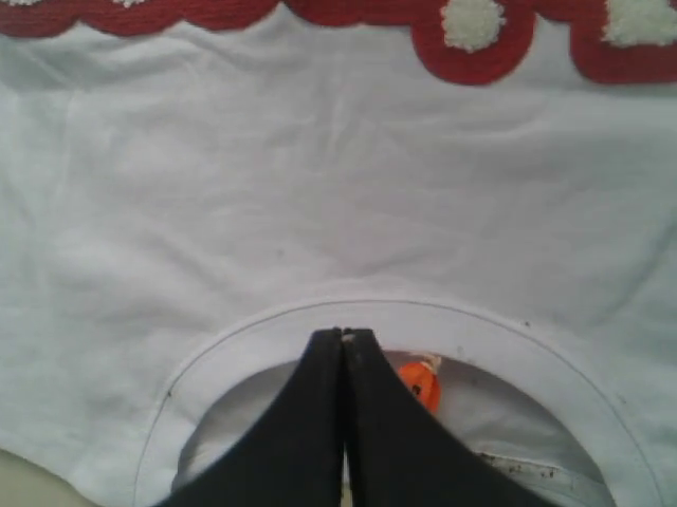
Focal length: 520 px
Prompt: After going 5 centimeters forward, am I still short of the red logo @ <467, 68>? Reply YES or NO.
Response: YES

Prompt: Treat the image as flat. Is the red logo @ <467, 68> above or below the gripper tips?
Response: The red logo @ <467, 68> appears above the gripper tips in the image.

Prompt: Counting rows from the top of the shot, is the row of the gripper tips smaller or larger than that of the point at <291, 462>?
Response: The row number is smaller for the gripper tips.

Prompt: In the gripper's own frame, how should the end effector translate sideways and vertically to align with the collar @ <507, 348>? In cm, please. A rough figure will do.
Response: To center the collar @ <507, 348> on the tool axis, the gripper moves 6 centimeters right and 3 centimeters down.

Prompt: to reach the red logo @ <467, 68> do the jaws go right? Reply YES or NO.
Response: YES

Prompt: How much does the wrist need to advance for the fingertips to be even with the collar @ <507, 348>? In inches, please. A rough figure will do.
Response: It's 2 inches.

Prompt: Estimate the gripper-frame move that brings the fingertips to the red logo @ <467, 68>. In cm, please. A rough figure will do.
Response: You'd move 4 centimeters right, 6 centimeters up and 8 centimeters forward.

